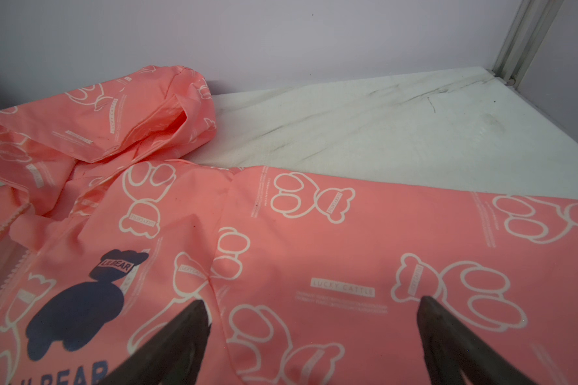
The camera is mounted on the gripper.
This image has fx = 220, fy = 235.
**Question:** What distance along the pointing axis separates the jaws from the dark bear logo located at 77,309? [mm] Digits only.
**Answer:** 22

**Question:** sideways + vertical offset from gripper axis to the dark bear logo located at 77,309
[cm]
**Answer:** left: 13.8; down: 3.0

